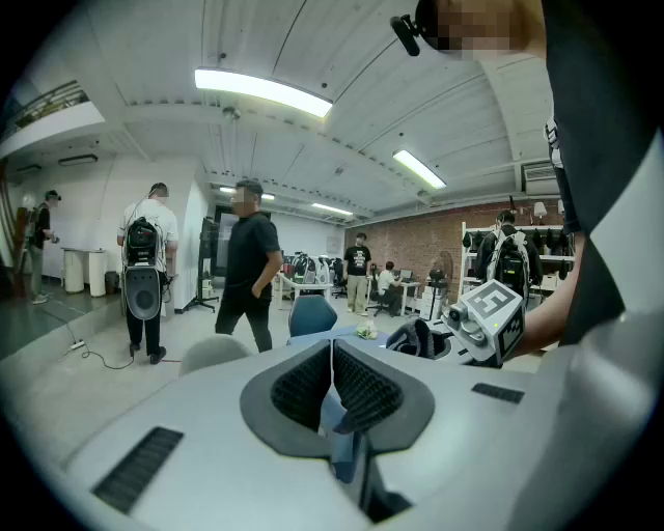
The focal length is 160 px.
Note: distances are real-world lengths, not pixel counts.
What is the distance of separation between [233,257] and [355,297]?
289.9 centimetres

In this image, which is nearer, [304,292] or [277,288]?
[304,292]

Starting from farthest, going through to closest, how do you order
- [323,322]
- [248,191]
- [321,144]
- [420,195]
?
1. [420,195]
2. [321,144]
3. [323,322]
4. [248,191]

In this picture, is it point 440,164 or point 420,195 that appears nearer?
point 440,164

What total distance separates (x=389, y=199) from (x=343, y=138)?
2648 mm

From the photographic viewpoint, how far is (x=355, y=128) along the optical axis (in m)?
1.788

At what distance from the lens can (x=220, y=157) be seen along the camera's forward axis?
2.338 m

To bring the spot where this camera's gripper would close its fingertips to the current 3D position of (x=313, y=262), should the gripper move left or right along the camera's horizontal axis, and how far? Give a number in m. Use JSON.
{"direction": "left", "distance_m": 0.283}

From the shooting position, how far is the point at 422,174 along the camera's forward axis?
83.59 inches

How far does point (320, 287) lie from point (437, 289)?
104.49 inches

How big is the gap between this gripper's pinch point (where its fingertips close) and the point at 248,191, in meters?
1.255

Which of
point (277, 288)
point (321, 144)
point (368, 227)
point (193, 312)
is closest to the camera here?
point (321, 144)

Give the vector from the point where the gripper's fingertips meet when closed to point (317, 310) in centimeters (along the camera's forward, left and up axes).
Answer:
(131.6, 13.2, -38.6)

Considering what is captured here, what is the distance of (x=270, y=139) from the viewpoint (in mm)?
2048

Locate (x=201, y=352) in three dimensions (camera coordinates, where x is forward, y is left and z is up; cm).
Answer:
(48.9, 53.5, -36.7)

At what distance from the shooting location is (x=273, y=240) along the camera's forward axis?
103.0 cm

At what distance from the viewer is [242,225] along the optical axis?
1050mm

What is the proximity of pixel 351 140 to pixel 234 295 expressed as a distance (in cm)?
259.8

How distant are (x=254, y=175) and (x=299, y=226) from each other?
2409mm

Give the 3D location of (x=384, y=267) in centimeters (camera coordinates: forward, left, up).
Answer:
(488.5, -170.2, -11.2)

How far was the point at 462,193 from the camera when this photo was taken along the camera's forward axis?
9.738ft

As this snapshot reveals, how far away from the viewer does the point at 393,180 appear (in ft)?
9.400

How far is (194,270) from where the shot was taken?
2.957m

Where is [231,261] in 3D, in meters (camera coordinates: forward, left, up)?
(1.063, 0.744, 0.013)

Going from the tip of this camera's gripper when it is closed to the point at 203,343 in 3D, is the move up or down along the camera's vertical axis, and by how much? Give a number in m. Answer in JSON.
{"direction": "down", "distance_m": 0.285}

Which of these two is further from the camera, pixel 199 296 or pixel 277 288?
pixel 277 288

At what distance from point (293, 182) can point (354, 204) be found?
2.163 metres
